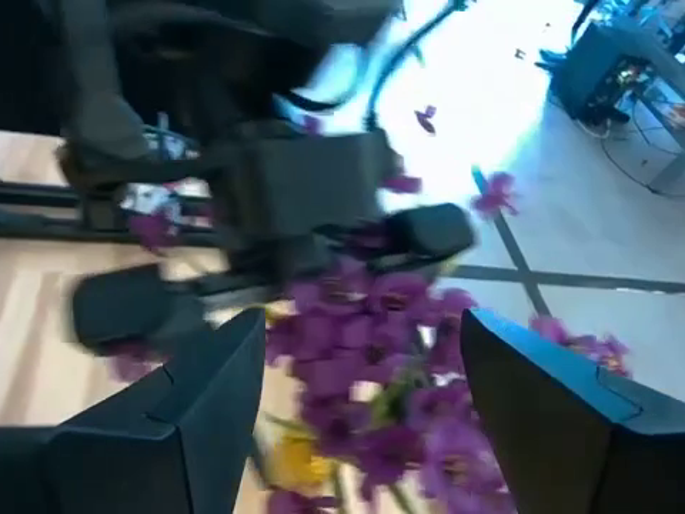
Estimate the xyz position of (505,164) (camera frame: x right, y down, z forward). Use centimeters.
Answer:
(89.5, -50.6, 256.4)

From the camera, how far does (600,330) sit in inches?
78.47

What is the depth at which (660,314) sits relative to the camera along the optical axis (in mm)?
2170

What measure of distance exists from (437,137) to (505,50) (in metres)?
1.594

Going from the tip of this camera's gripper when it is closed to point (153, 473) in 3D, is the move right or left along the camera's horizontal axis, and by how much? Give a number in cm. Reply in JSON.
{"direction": "left", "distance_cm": 2.9}

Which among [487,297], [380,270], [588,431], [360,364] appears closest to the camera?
[588,431]

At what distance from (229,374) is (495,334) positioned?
5.1 cm

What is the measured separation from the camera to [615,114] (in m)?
3.146

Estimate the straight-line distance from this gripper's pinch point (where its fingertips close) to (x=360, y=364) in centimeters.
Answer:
9.3

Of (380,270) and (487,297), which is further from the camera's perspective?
(487,297)

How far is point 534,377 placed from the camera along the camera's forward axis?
78mm

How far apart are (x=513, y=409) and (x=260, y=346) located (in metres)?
0.050

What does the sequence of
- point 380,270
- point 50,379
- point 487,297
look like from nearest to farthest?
point 380,270
point 50,379
point 487,297

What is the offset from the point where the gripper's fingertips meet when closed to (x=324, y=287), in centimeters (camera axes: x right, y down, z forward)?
(-1.6, -0.4, 9.8)

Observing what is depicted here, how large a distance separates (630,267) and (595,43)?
61.35 inches

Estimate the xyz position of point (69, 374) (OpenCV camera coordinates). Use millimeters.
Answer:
(-270, 116, 451)

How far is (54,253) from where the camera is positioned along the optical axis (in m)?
0.528

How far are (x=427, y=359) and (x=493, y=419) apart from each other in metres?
0.105

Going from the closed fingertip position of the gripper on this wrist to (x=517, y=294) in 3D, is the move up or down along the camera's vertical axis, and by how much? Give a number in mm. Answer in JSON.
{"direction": "down", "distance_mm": 141}

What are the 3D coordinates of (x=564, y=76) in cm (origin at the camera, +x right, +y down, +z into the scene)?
(152.9, -124.5, 320.5)

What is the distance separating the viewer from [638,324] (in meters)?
2.084

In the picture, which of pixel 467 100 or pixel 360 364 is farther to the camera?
pixel 467 100

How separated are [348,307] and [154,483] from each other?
0.159 m

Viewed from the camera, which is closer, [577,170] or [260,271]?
[260,271]

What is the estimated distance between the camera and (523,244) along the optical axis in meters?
2.177

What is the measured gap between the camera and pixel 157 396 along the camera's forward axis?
6.5 cm

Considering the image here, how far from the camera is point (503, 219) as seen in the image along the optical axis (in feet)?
7.393
